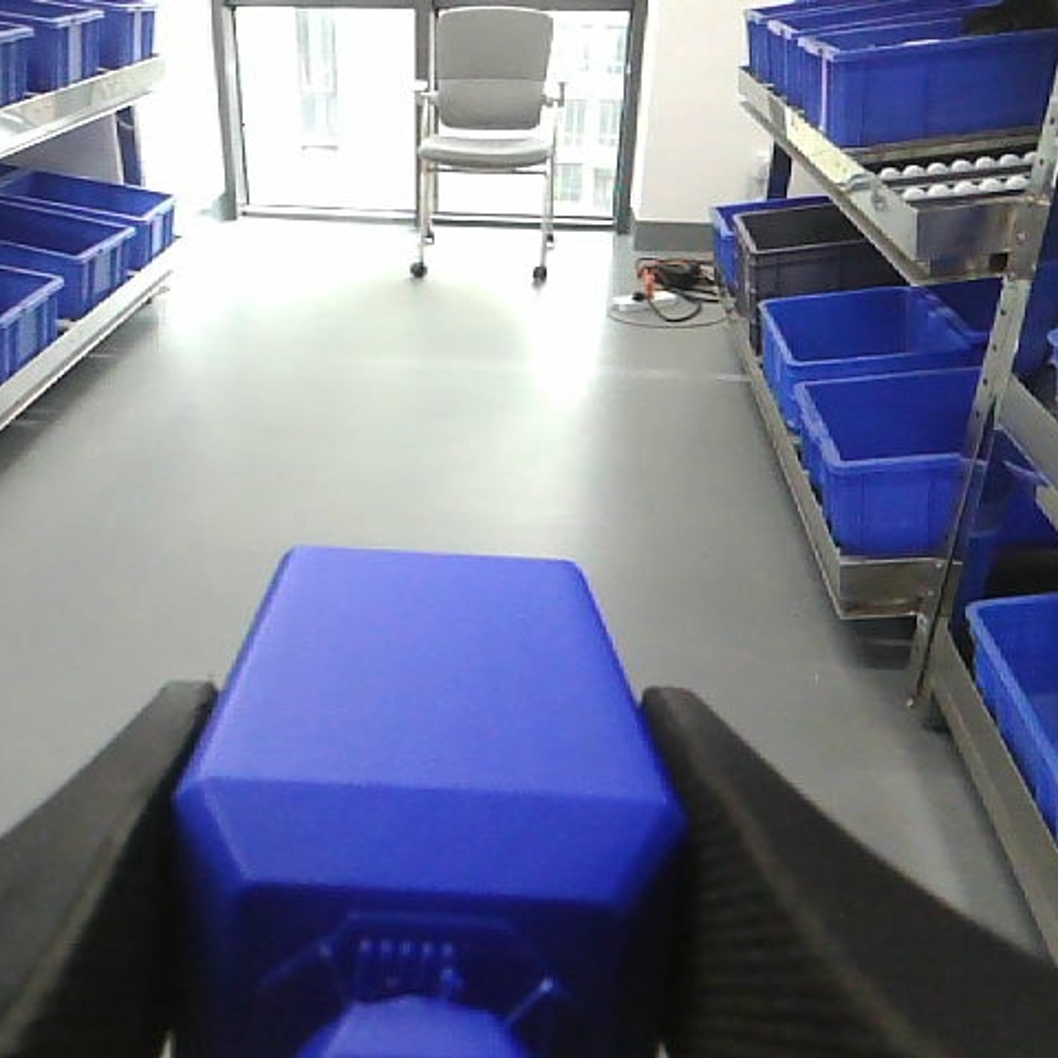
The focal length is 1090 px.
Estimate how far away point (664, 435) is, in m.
2.678
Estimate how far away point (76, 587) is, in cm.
206.7
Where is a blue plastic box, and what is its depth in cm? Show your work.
Position in the image: (430, 816)
Endpoints: (177, 803), (677, 803)
Size in the image = 677 - 177 = 500 px
True size ≈ 4.3 cm
Distance = focal length × true size / size in the image = 1090 × 4.3 / 500 = 9.4 cm
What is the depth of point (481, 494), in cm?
241.1
